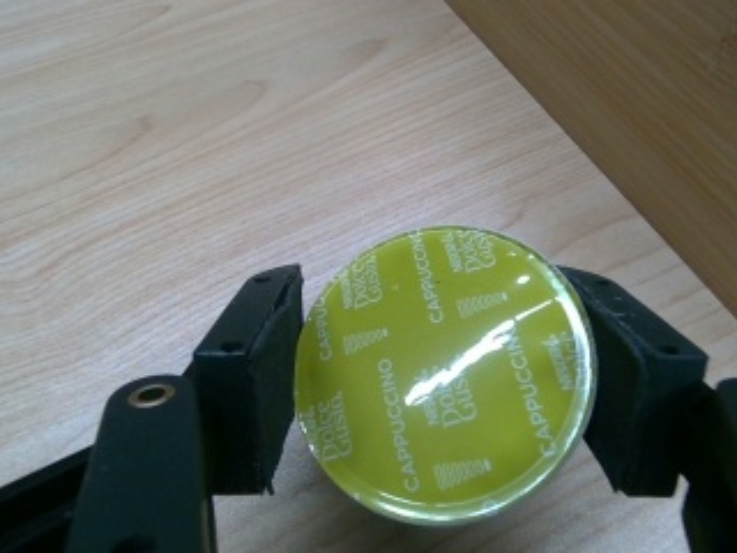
**Question:** How far into the scene is the point at <259, 63>, counting from the camera in cm?
**Answer:** Measured from the camera, the point at <259, 63> is 18.9 cm away.

**Question:** Which has the larger distance to the camera, the point at <3, 461> or the point at <551, 118>?
**Answer:** Of the point at <3, 461> and the point at <551, 118>, the more remote from the camera is the point at <551, 118>.

**Question:** Tell me the distance from the viewpoint to the point at <708, 167>. Give it in cm.
**Answer:** The range from the camera to the point at <708, 167> is 12.5 cm.

**Question:** Is it the point at <673, 261> or the point at <330, 519> that's closer to the camera?
**Answer:** Between the point at <673, 261> and the point at <330, 519>, the lens is nearest to the point at <330, 519>.

**Question:** How far away from the viewer does the point at <150, 155> sit in cm?
**Answer:** Along the camera's viewing axis, the point at <150, 155> is 16.7 cm out.

